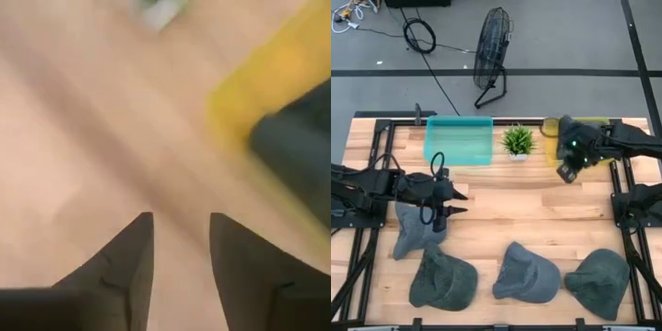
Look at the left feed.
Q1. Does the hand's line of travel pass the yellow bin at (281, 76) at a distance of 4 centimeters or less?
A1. no

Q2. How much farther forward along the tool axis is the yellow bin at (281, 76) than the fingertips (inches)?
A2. Something like 7.6 inches.

